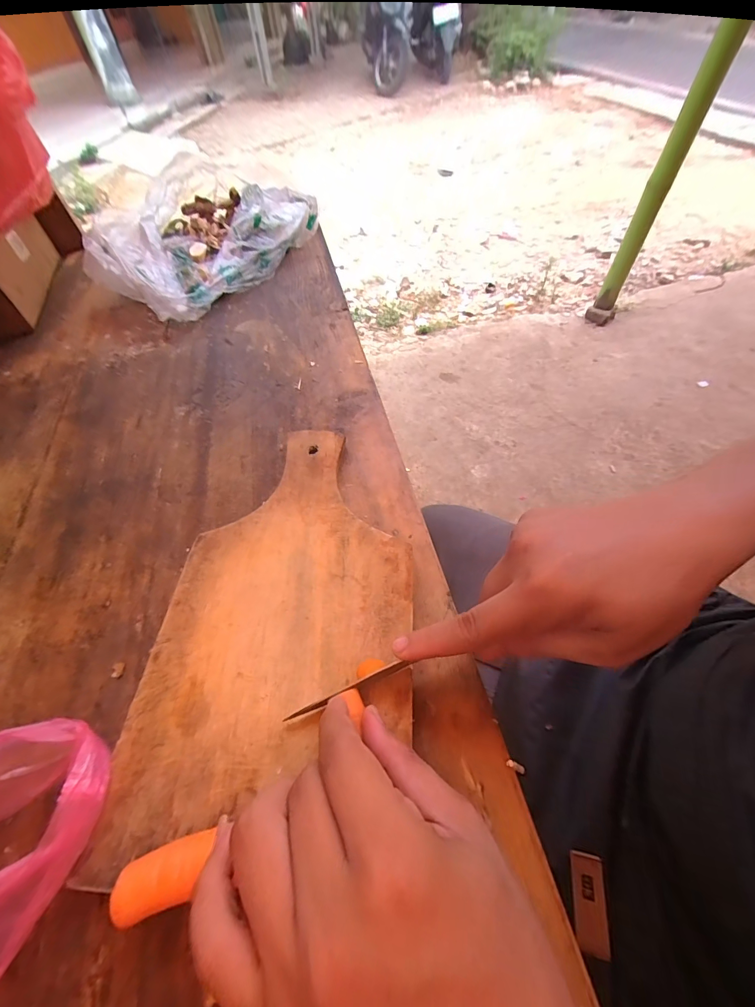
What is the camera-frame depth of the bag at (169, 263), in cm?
51.3
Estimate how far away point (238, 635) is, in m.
0.246
